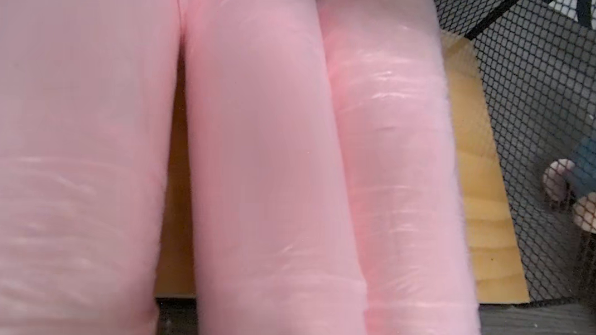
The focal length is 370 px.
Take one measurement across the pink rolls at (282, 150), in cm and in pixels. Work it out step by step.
Actual size ≈ 4.4 cm
Edge pixels: (190, 155), (340, 147)
Apparent size = √((340 − 190)² + (155 − 147)²) = 150 px
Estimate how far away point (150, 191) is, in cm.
9.0
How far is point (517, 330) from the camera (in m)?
0.20
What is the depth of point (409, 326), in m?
0.10
